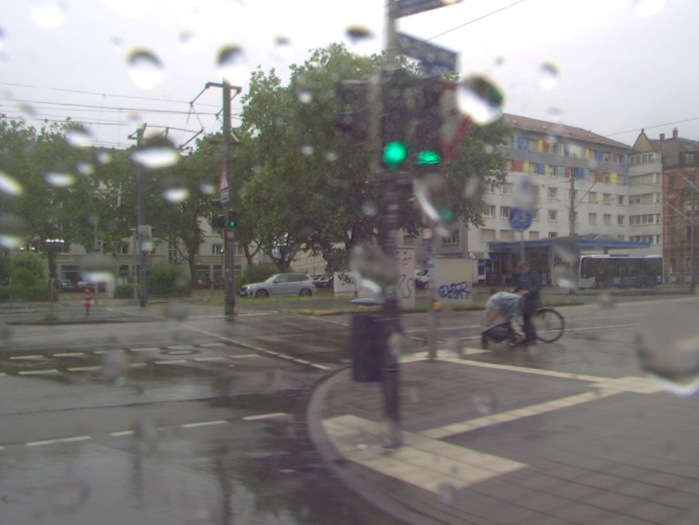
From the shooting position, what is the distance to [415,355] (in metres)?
11.6

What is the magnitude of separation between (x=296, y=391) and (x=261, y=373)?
4.58ft

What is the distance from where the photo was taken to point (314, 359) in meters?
11.3

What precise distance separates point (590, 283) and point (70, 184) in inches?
1974

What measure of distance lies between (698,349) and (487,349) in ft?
12.8

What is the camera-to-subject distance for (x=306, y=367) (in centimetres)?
1080

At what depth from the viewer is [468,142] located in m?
5.93

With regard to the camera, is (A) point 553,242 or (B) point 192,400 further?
(A) point 553,242

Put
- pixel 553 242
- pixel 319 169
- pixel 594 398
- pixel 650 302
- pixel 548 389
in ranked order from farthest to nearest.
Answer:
pixel 553 242 → pixel 319 169 → pixel 650 302 → pixel 548 389 → pixel 594 398

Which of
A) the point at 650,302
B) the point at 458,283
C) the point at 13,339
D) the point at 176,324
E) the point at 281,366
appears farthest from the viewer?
the point at 650,302

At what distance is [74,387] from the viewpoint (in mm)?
8782

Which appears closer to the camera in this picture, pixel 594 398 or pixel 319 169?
pixel 594 398

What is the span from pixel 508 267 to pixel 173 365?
69190 millimetres

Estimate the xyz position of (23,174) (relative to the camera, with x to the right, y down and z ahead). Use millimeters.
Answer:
(-32320, -8373, 66239)

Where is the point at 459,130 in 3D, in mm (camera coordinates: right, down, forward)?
(1050, -1194, 5950)

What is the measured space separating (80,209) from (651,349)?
63501mm

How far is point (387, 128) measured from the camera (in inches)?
211

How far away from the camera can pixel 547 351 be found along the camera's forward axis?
11543 millimetres

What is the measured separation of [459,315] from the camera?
75.5ft

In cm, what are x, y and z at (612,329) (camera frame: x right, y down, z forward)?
(706, 172, 1638)

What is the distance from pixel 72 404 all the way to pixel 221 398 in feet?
5.68

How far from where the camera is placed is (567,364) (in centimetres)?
973

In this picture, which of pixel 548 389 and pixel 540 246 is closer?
pixel 548 389
